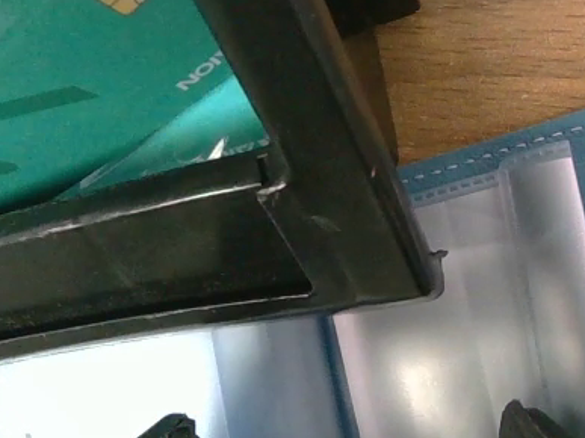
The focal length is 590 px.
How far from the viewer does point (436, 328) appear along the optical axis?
4.05 inches

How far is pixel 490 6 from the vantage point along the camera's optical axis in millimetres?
104

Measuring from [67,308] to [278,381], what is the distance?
37 millimetres

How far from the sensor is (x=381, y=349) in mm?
107

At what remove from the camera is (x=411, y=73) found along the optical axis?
0.361ft

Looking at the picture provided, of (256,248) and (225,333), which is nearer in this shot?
(256,248)

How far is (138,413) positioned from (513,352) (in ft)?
0.260

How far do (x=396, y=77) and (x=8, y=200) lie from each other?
72mm

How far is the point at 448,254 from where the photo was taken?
10.3cm

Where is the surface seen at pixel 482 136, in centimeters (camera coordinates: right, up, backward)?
(3.4, 1.5, -10.3)

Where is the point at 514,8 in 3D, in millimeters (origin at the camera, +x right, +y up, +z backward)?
(39, 37, -102)

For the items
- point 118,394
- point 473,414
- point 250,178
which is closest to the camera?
point 250,178

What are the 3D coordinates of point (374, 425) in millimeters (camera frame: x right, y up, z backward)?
(15, -38, -106)

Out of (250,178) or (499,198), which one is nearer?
(250,178)

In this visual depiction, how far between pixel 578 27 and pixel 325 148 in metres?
0.060

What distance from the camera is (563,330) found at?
93 mm

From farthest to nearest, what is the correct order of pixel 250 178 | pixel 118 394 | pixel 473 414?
pixel 118 394 > pixel 473 414 > pixel 250 178

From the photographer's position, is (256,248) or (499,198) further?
(499,198)

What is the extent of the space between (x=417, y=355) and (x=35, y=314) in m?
0.066

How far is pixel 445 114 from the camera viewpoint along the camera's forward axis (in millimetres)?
106

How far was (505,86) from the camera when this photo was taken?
0.102 m

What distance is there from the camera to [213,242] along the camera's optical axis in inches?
3.14
